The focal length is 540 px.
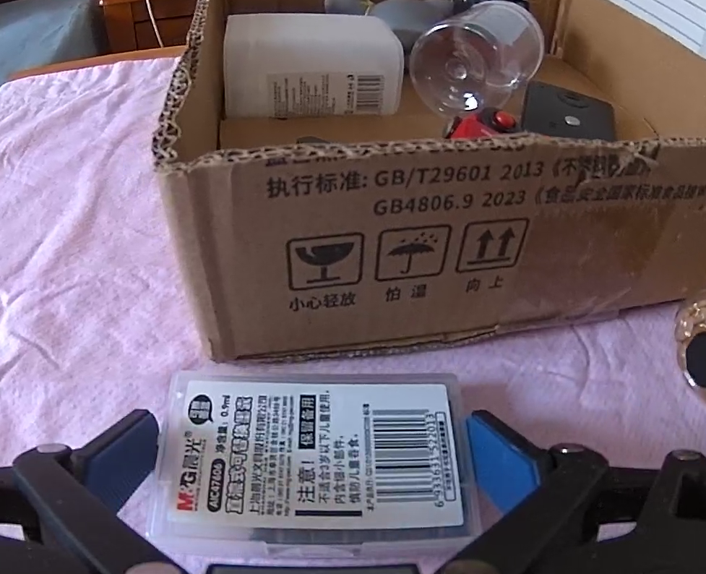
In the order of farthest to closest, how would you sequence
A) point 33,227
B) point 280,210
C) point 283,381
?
point 33,227 > point 283,381 > point 280,210

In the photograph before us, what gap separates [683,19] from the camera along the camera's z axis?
1.904 ft

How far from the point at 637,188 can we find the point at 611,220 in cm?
1.4

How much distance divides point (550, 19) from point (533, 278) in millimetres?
282

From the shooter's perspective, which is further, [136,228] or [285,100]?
[285,100]

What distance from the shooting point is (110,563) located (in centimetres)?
5.9

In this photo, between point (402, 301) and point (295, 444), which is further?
point (402, 301)

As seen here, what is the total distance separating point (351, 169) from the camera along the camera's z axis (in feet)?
0.406

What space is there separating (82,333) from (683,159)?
0.210m

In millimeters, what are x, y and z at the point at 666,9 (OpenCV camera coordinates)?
(463, -399, 608)

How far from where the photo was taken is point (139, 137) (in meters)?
0.267

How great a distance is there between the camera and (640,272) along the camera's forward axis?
6.91 inches

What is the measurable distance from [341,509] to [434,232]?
3.01 inches

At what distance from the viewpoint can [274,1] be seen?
0.307 m

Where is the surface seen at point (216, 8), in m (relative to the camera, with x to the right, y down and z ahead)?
(-0.069, -0.146, 0.248)

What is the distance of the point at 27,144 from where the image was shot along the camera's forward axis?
0.860 ft

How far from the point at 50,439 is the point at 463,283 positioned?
13.9 centimetres

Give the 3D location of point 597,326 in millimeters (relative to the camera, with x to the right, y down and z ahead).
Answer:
(95, 15, 193)

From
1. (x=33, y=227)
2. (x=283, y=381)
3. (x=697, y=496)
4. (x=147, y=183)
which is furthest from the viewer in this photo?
(x=147, y=183)

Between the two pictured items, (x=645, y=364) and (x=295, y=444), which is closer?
(x=295, y=444)

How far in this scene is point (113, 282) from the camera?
19.4 centimetres

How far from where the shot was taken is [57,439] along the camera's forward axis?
0.147 meters

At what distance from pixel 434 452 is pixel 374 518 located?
2.4 centimetres
